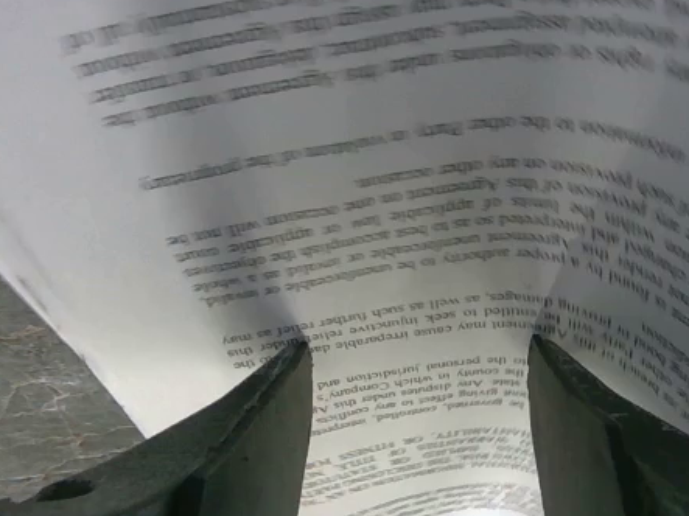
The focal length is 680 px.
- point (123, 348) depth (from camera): 14.4 cm.
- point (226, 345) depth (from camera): 14.4 cm.
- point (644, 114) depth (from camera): 10.5 cm.
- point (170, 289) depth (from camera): 13.2 cm.
